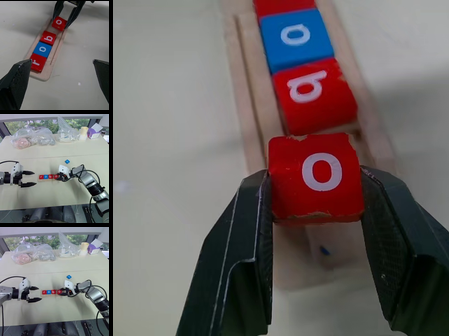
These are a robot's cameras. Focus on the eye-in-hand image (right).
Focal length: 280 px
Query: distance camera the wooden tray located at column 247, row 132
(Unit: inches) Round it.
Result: 5 inches.
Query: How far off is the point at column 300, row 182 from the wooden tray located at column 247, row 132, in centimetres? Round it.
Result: 4 centimetres.
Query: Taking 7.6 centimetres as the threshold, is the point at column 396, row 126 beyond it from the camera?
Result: Yes.
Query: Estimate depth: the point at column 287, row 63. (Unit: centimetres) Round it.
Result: 13 centimetres.
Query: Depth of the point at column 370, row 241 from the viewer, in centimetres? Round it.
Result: 8 centimetres.
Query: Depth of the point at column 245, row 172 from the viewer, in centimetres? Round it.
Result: 12 centimetres.
